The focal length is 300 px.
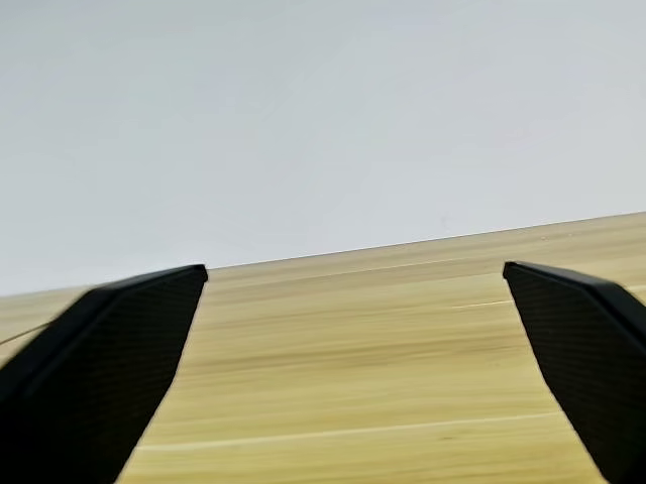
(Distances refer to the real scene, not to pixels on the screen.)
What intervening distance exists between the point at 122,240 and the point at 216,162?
264 mm

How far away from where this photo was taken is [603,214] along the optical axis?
56.9 cm

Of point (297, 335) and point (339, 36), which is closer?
point (297, 335)

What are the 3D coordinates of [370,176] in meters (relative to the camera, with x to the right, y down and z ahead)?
(0.085, -0.162, 0.588)

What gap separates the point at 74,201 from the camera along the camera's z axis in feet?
2.03

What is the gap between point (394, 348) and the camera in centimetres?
31.4

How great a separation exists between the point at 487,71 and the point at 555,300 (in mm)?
602

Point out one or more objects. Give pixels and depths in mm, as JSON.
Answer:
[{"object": "plain grey backdrop", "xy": [303, 100], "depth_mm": 557}]

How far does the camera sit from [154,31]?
529 millimetres

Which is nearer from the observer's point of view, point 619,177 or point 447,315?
point 447,315

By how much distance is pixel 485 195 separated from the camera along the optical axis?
1.899 ft

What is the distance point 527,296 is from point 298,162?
550 millimetres

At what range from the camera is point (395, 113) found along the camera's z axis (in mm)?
555

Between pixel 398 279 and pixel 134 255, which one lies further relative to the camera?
pixel 134 255

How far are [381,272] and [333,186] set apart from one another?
0.20m

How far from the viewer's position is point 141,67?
0.55m

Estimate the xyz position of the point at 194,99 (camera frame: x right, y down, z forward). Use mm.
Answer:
(-243, -296, 562)

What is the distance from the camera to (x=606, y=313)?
0.191 feet
